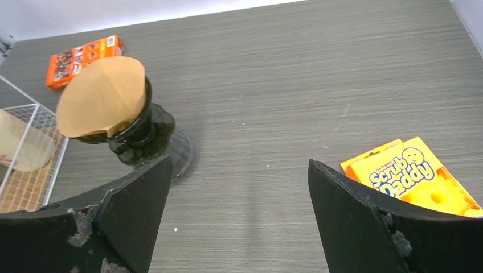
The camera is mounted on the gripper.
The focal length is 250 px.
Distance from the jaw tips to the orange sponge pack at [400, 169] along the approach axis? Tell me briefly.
Around 9.0 centimetres to go.
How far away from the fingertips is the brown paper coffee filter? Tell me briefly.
The gap is 19.7 centimetres.
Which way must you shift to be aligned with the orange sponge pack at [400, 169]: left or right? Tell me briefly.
The orange sponge pack at [400, 169]? right.
